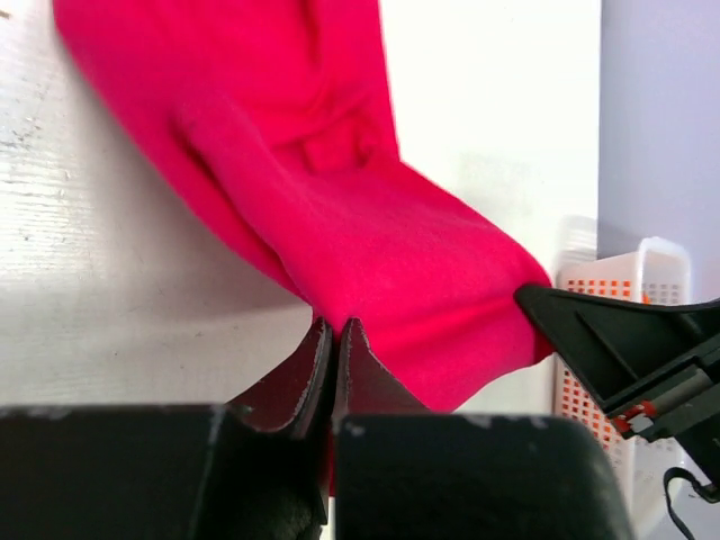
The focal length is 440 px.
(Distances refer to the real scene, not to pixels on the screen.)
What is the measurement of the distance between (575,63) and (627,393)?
0.542 m

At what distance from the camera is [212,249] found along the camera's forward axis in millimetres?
264

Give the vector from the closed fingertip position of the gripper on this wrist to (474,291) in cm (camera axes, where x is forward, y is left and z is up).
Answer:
(9.0, -6.8, 0.8)

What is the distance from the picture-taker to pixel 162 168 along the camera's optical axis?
0.230 metres

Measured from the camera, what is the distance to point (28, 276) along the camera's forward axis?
0.674 feet

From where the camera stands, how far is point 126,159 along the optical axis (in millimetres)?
232

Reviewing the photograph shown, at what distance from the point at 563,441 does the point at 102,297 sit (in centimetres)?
24.3

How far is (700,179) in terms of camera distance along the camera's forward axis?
62.3 cm

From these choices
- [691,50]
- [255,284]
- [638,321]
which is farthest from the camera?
[691,50]

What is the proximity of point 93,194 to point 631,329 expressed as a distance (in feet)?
0.973

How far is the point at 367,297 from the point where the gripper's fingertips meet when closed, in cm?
3.4

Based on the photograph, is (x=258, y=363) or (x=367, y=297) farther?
(x=258, y=363)

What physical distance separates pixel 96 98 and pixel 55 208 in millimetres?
60

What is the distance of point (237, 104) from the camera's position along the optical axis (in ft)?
0.828

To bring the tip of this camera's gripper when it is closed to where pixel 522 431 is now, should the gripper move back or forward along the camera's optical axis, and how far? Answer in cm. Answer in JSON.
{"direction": "back", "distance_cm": 11.7}

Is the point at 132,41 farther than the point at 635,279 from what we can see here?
No

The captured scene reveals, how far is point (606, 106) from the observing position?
709 millimetres

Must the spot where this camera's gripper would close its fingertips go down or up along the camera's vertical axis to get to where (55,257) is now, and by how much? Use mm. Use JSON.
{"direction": "up", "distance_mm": 26}

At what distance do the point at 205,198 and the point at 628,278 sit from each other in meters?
0.476

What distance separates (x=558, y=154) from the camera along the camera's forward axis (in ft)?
1.877

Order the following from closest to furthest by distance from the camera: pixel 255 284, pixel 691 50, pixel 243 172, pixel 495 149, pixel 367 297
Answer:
pixel 367 297, pixel 243 172, pixel 255 284, pixel 495 149, pixel 691 50

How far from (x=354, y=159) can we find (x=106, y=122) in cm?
15.5

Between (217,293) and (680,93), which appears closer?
(217,293)

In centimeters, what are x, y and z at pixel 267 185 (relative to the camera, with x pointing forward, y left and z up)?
(20.9, 4.3, 4.2)

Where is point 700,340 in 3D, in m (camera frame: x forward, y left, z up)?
(0.227, -0.178, -0.034)

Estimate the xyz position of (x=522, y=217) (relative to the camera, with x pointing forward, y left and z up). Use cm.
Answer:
(51.2, -19.1, 6.6)

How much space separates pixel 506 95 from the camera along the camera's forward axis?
486 mm
